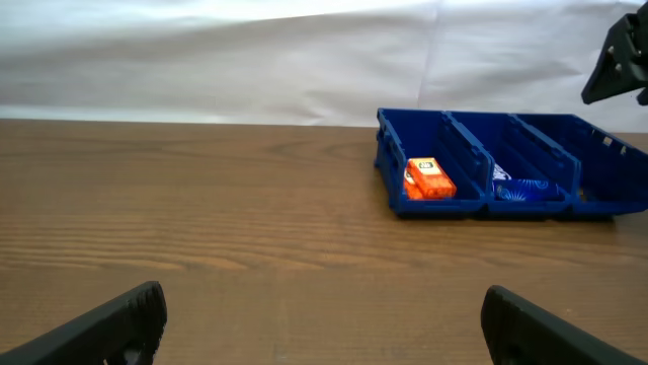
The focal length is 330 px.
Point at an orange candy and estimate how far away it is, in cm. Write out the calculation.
Location: (427, 176)
Opposite edges: (416, 158), (444, 197)
Size in pixels = √((444 - 416)² + (197 - 158)²) = 48 px
Real size ≈ 5.9 cm
Depth = focal length × real size / size in pixels = 330 × 5.9 / 48 = 40.6 cm
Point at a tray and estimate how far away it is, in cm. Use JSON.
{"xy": [476, 207], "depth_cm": 36.9}
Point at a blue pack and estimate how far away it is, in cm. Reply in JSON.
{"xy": [521, 190], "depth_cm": 37.0}
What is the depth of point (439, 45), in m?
0.536
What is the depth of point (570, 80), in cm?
57.9
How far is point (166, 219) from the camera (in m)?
0.375
